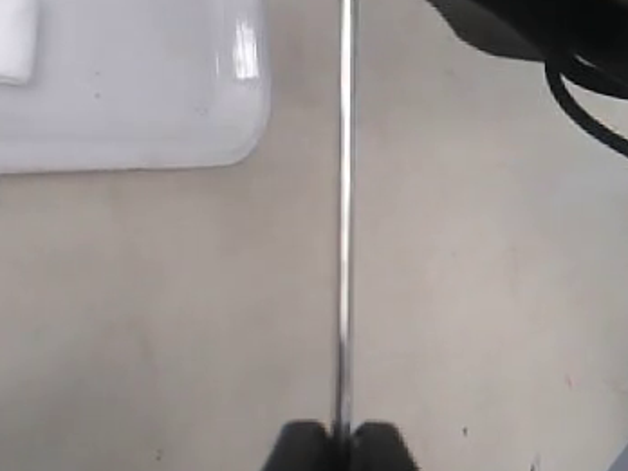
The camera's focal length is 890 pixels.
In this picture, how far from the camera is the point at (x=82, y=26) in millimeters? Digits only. 252
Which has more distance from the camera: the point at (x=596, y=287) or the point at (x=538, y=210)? point at (x=596, y=287)
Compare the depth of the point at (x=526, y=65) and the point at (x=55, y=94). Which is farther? point at (x=526, y=65)
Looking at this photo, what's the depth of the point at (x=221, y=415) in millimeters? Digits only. 293
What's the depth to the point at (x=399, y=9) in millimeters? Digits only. 415
